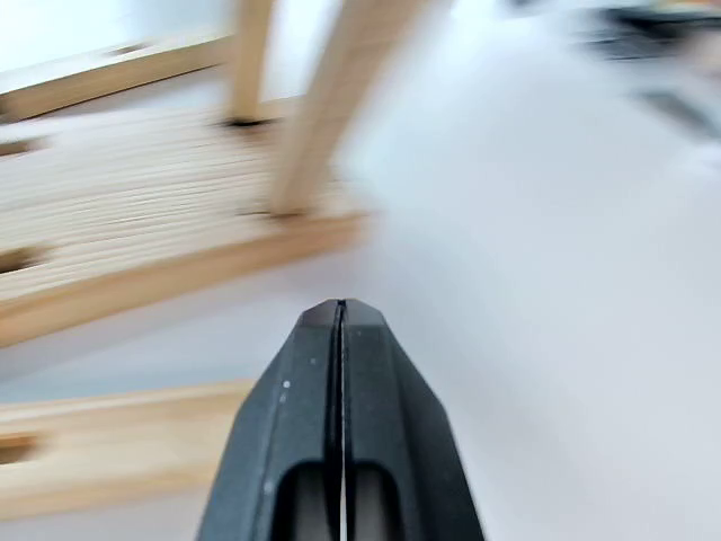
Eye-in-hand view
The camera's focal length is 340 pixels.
the point at (224, 461) depth value: 61 millimeters
the point at (347, 362) distance from lens: 66 millimeters
camera depth of the point at (366, 353): 68 millimeters
the point at (265, 379) depth (from camera): 65 millimeters
spatial distance the point at (366, 353) to the point at (347, 362): 4 millimeters
the point at (224, 461)–the point at (265, 379) distance: 15 millimeters
